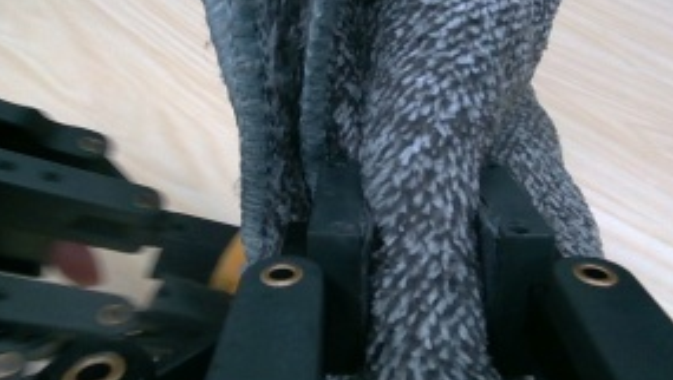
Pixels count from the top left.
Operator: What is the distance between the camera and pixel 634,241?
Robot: 249 millimeters.
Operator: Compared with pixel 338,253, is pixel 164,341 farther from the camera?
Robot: Yep.
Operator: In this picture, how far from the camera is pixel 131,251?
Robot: 147 millimeters.
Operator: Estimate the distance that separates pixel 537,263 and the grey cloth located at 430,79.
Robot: 32 millimeters.
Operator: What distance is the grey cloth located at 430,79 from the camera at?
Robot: 80 millimeters.
